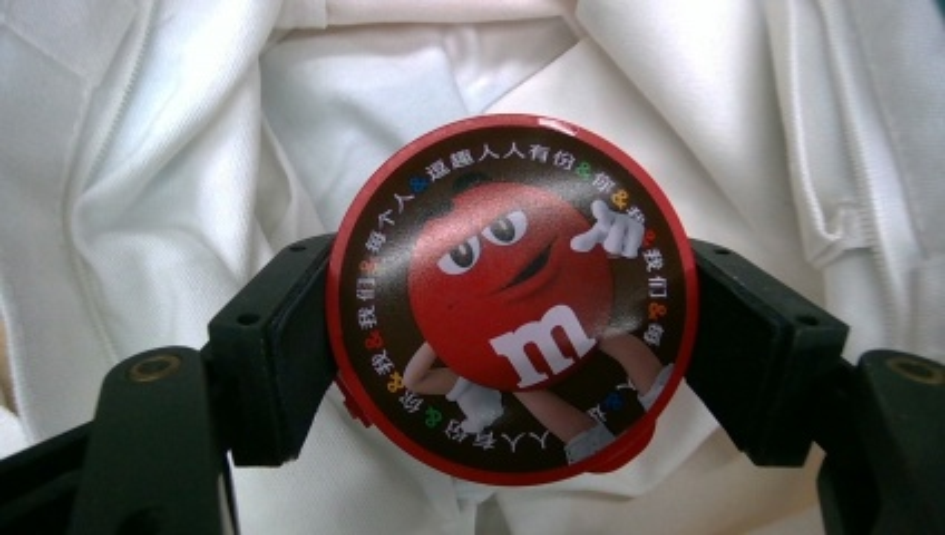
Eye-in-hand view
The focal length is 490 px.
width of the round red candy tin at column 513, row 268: 5.7cm
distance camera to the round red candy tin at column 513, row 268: 7.4cm
